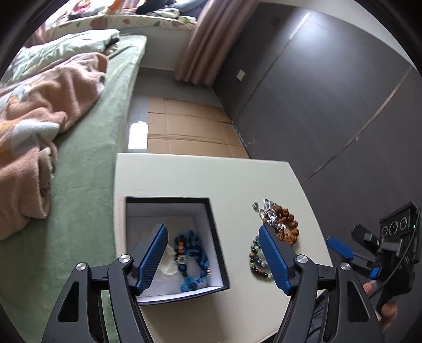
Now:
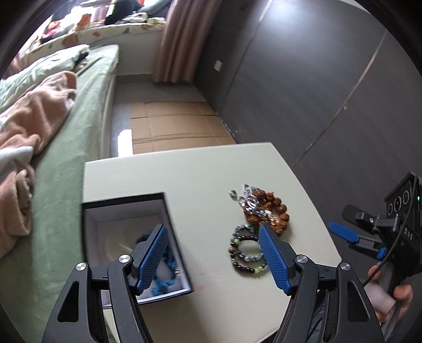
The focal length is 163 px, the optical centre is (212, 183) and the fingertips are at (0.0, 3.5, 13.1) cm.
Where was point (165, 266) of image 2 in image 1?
[196, 265]
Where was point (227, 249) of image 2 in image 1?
[248, 254]
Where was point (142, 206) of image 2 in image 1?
[179, 208]
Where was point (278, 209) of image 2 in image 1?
[291, 224]
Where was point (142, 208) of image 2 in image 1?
[178, 208]
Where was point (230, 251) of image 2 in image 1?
[251, 256]
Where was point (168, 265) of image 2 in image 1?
[200, 264]
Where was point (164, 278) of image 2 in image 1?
[193, 276]
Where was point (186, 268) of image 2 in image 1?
[222, 267]
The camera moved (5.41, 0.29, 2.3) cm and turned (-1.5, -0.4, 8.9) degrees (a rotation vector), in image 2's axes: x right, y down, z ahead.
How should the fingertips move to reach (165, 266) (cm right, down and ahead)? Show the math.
Match in image 1: (196, 265)
Lens distortion: too large to triangulate
Depth by eye ≈ 17.6 cm
Right of the camera ≈ -5.8 cm
Down from the camera ≈ 10.3 cm
Offset = (right, down, depth) - fingertips = (-5.8, 10.3, 17.6) - (0.0, 3.5, 13.1) = (-5.8, 6.8, 4.5) cm
Is that point where the fingertips would close? no
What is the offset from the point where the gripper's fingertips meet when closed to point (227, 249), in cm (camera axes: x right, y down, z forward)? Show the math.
Match in image 1: (248, 254)
Lens distortion: too large to triangulate
Depth by eye ≈ 22.3 cm
Right of the camera ≈ 2.3 cm
Down from the camera ≈ 9.6 cm
Offset = (right, down, depth) - fingertips = (2.3, 9.6, 22.3) - (0.0, 3.5, 13.1) = (2.3, 6.1, 9.2) cm
Is that point where the fingertips would close? no
